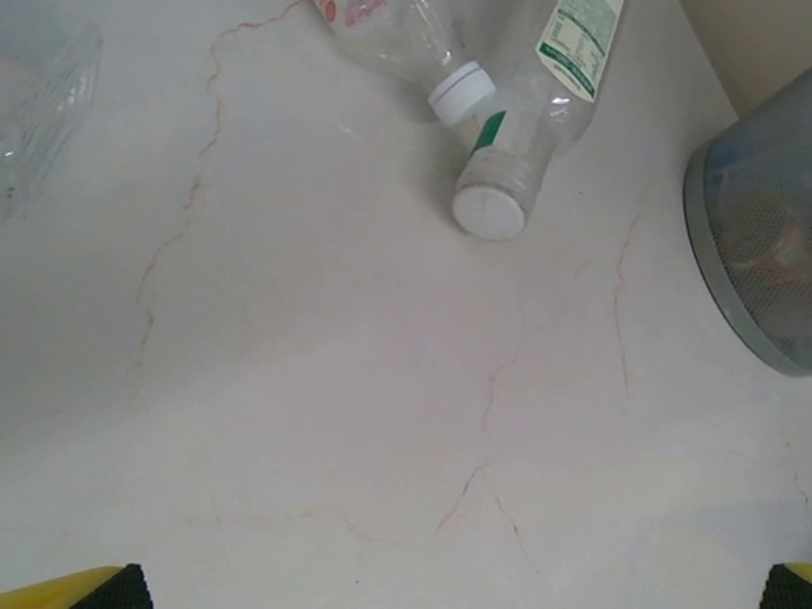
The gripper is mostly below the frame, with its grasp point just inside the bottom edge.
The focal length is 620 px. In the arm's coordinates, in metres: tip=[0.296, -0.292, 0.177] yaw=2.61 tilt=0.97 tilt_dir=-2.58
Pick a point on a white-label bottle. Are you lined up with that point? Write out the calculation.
White-label bottle: at (403, 32)
Where the gripper would land if it went straight down: (205, 603)
Gap right in the image ≈ 0.051 m
Gap up in the image ≈ 0.261 m
Image right, in the arm's axes = (cos(yaw), sin(yaw)) = (cos(2.61), sin(2.61)) = (-0.862, 0.507)
Image up, in the arm's axes = (-sin(yaw), cos(yaw)) = (-0.507, -0.862)
Move = gap right × image right + gap up × image up = 0.051 × (-0.862, 0.507) + 0.261 × (-0.507, -0.862) = (-0.176, -0.199) m
New position = tip + move = (0.296, -0.292) + (-0.176, -0.199) = (0.120, -0.491) m
Length of the move = √((-0.176)² + (-0.199)²) = 0.266 m
Lined up (within 0.02 m)? 0.266 ≥ 0.02, so no
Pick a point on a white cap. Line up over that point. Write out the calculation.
White cap: at (466, 87)
Where the gripper would land if it went straight down: (205, 603)
Gap right in the image ≈ 0.085 m
Gap up in the image ≈ 0.239 m
Image right, in the arm's axes = (cos(yaw), sin(yaw)) = (cos(2.61), sin(2.61)) = (-0.862, 0.507)
Image up, in the arm's axes = (-sin(yaw), cos(yaw)) = (-0.507, -0.862)
Move = gap right × image right + gap up × image up = 0.085 × (-0.862, 0.507) + 0.239 × (-0.507, -0.862) = (-0.194, -0.163) m
New position = tip + move = (0.296, -0.292) + (-0.194, -0.163) = (0.102, -0.455) m
Length of the move = √((-0.194)² + (-0.163)²) = 0.253 m
Lined up already (within 0.02 m)? 0.253 ≥ 0.02, so no
